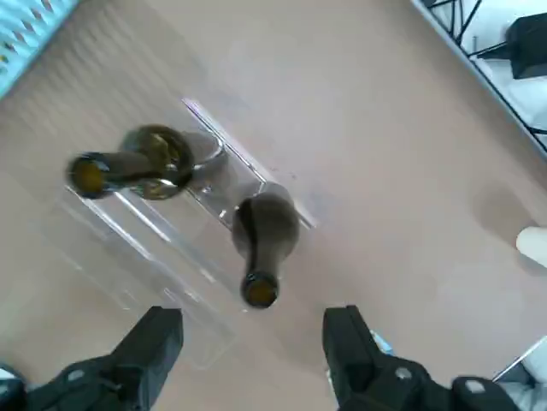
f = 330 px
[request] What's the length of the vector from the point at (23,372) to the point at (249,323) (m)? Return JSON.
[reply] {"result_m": 0.423}
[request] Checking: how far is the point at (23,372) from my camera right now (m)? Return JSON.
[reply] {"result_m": 0.598}
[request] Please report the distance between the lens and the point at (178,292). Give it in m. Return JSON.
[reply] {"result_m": 0.578}
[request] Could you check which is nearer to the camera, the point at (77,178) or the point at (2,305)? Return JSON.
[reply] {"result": "point at (77,178)"}
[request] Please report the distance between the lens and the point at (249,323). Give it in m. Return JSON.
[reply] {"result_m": 0.593}
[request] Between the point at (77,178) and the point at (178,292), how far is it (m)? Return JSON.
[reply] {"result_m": 0.419}
